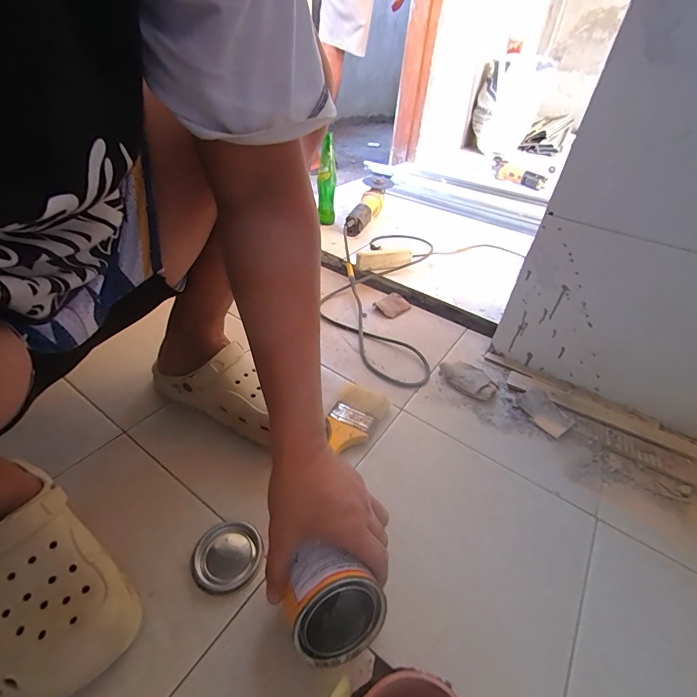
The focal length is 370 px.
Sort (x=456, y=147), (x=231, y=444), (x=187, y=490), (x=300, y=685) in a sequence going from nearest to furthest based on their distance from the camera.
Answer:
(x=300, y=685) → (x=187, y=490) → (x=231, y=444) → (x=456, y=147)

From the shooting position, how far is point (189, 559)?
0.424 m

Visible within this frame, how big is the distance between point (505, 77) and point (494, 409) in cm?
172.3

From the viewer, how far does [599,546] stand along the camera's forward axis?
1.512 feet

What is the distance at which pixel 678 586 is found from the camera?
43.0 centimetres

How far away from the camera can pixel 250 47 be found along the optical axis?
0.234 meters

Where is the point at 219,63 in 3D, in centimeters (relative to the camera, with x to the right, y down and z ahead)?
(-7.8, -17.2, 22.5)

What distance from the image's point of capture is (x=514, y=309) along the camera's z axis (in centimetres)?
68.1

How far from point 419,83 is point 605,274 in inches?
53.31

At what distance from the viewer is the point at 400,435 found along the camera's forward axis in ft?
1.877

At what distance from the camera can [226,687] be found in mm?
342

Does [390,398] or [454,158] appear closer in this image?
[390,398]

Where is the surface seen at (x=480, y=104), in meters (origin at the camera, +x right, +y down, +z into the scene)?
(0.639, -1.177, 1.803)

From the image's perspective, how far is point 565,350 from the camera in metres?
0.656

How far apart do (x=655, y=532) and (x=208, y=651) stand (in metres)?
0.540

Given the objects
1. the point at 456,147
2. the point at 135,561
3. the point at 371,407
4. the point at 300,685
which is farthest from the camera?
the point at 456,147

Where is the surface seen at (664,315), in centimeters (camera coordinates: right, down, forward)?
(45.2, -4.8, 53.4)

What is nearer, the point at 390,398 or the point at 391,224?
the point at 390,398

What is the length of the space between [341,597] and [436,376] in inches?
15.98

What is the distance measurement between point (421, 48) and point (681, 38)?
52.53 inches

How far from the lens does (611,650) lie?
0.379 metres

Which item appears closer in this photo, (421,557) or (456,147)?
(421,557)

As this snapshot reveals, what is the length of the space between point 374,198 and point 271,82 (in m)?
0.932
